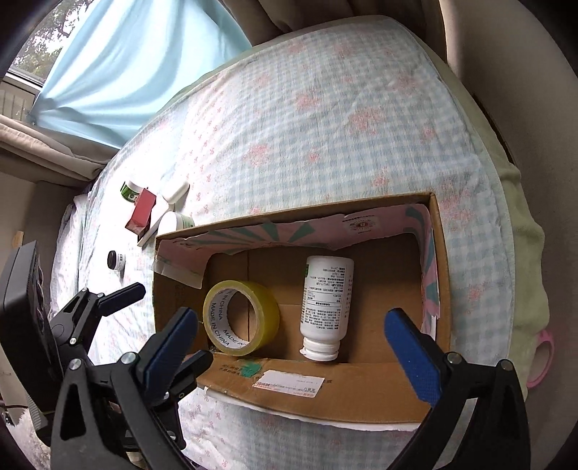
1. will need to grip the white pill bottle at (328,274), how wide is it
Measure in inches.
1.8 inches
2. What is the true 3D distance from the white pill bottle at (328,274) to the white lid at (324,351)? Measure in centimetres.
7.9 centimetres
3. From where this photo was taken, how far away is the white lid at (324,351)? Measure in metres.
0.204 metres
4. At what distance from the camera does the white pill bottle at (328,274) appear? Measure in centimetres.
20.7 centimetres
